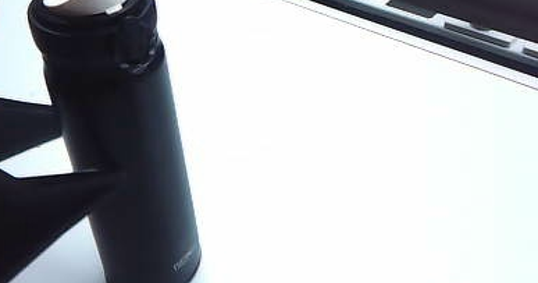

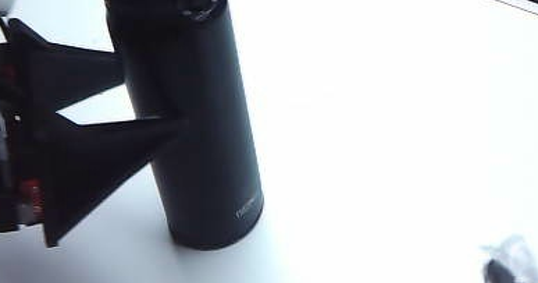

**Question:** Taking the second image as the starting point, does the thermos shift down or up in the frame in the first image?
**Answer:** down

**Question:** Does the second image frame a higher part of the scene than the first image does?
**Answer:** no

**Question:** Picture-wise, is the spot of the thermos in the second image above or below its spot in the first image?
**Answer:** above

